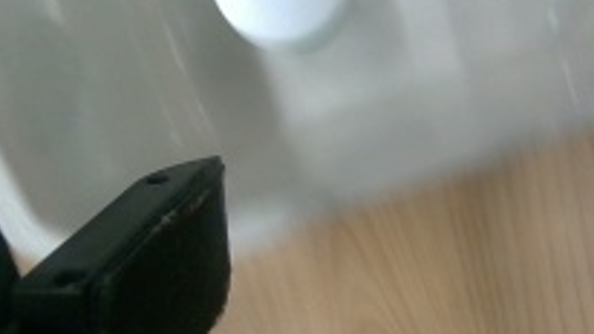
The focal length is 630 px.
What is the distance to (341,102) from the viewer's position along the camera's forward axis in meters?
0.251

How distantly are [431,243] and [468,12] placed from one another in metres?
0.096

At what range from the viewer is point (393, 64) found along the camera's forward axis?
247 millimetres

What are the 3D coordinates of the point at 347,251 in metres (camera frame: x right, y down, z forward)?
(0.022, 0.035, 0.262)

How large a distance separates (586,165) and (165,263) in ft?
0.711

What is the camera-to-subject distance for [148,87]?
0.824 ft

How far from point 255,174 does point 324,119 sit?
0.035m

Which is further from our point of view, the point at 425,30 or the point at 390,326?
the point at 390,326

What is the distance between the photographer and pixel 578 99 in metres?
0.245

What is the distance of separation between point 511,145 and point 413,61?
0.176 feet

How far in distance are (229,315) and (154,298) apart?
195 millimetres

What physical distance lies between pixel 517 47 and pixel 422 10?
0.042 metres

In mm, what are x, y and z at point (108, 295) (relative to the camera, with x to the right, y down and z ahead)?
(-19, 13, 70)

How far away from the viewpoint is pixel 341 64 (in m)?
0.248

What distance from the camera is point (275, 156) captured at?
256 millimetres

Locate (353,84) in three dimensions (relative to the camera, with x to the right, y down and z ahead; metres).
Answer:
(0.023, -0.033, 0.249)

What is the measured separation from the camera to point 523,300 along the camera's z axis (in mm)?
260

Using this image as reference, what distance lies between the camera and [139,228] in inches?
3.13

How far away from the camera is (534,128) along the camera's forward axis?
0.248 metres
